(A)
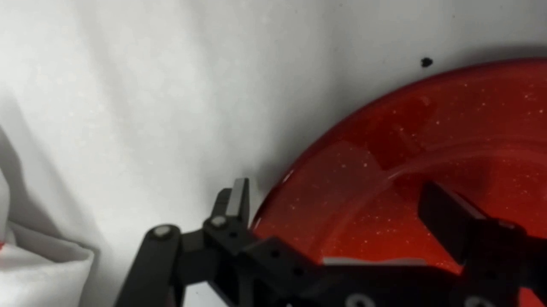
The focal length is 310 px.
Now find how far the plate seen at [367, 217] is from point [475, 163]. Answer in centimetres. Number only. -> 5.8
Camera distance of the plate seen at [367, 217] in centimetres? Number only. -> 16.5
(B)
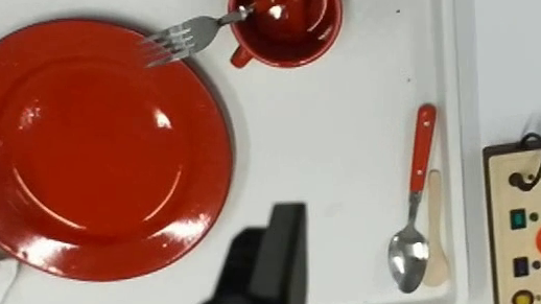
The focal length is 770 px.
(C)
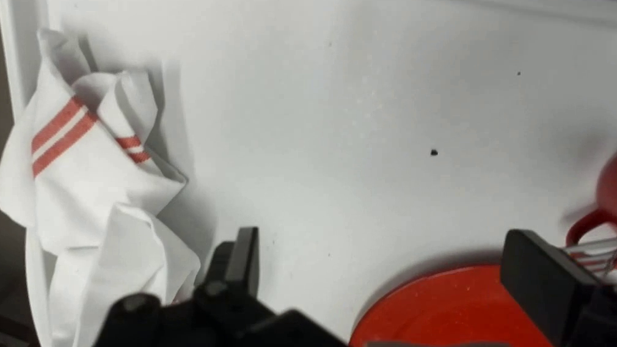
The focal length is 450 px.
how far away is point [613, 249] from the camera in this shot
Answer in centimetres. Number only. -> 21.4
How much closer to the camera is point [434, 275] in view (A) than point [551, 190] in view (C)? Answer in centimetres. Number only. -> 23.4
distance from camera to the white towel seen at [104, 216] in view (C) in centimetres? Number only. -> 36.5
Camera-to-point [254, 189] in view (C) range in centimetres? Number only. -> 38.6
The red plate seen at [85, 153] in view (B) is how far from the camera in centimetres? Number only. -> 74.3
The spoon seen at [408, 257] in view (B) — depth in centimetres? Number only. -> 74.8
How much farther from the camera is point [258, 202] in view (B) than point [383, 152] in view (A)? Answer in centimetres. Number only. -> 60.2
